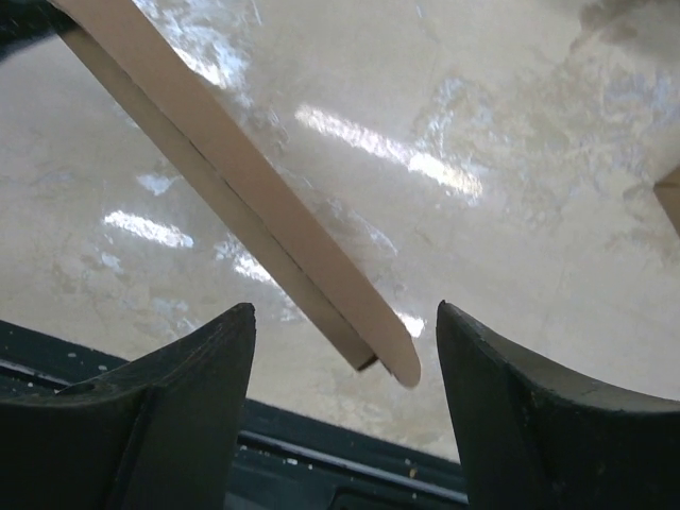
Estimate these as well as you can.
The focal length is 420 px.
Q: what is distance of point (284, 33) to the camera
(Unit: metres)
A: approximately 0.291 m
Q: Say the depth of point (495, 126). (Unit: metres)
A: approximately 0.316 m
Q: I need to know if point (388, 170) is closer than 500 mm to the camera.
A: yes
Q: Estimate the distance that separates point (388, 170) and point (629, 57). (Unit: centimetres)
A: approximately 20.3 cm
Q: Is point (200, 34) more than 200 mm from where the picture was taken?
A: yes
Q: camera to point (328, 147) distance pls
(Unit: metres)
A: approximately 0.309 m
